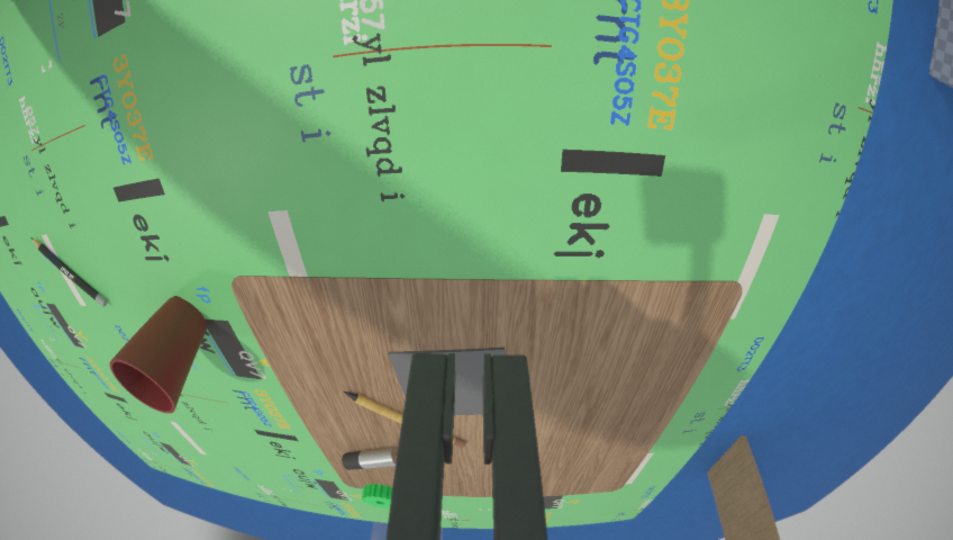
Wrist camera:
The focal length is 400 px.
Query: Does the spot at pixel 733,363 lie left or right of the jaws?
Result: Pretty sure it's right.
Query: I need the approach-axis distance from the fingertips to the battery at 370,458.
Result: Looks like 13.1 centimeters.
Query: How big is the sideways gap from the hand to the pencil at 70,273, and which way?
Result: Something like 41.3 centimeters left.
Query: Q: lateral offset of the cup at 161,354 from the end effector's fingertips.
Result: Should be 23.4 centimeters left.
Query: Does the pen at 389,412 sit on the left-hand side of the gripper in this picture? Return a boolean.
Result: true
